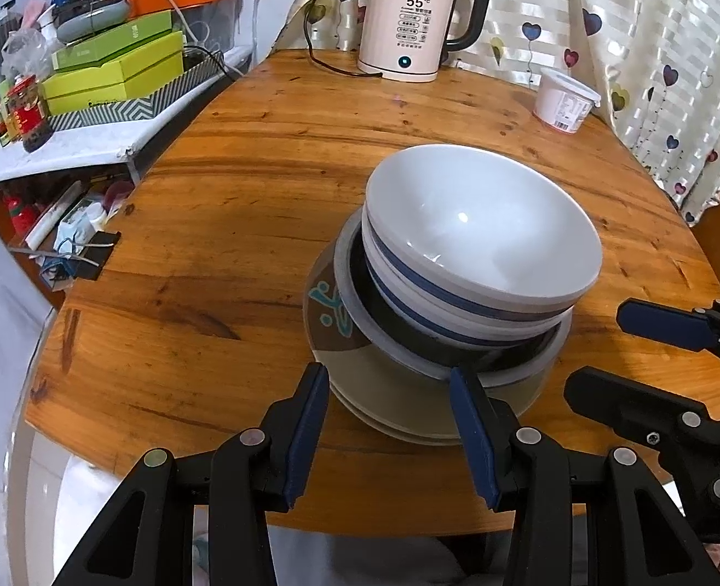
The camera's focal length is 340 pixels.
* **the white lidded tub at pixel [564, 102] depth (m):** 0.40
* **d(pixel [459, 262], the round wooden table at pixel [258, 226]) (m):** 0.16
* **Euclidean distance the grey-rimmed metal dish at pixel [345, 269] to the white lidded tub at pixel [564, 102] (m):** 0.51
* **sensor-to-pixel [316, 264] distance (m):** 0.19
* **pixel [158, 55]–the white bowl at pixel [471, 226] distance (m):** 0.53
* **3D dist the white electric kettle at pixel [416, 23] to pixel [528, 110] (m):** 0.25
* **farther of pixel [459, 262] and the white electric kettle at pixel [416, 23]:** white electric kettle at pixel [416, 23]
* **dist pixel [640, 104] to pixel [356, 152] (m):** 0.78
